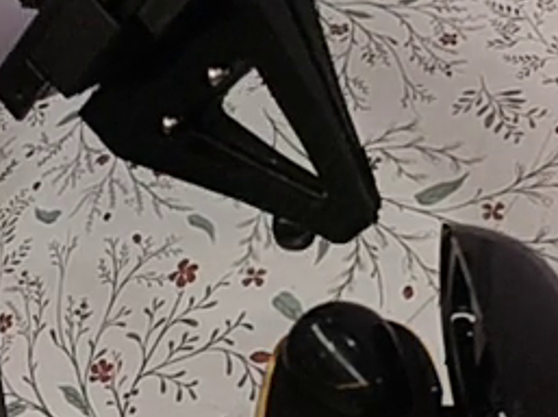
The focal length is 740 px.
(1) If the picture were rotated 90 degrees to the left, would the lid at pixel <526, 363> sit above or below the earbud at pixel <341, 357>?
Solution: above
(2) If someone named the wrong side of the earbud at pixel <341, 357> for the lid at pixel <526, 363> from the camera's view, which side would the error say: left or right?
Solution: left
